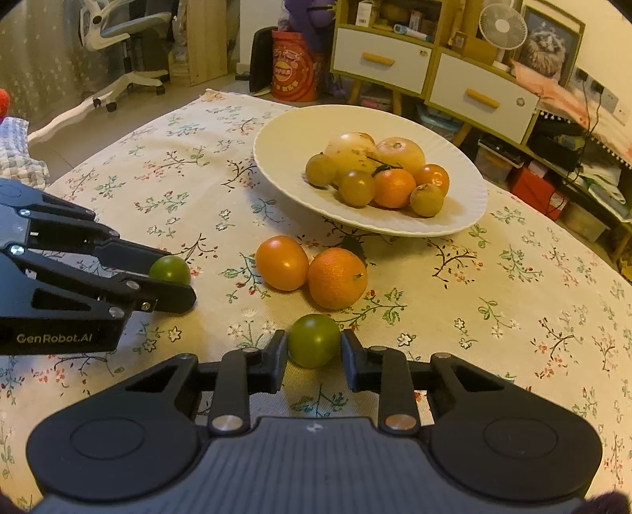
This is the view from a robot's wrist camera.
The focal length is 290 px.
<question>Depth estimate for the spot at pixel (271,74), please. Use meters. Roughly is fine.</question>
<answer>Approximately 1.19 meters.</answer>
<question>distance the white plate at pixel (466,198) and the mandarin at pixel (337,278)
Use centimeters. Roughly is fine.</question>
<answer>Approximately 15 centimeters.</answer>
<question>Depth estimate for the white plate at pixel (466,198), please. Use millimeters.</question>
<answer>Approximately 221 millimeters.</answer>
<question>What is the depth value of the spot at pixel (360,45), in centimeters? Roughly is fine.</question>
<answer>Approximately 83 centimeters.</answer>
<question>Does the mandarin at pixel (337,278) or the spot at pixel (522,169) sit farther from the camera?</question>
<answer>The spot at pixel (522,169).</answer>
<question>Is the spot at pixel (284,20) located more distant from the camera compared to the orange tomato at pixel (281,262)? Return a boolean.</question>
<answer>True</answer>
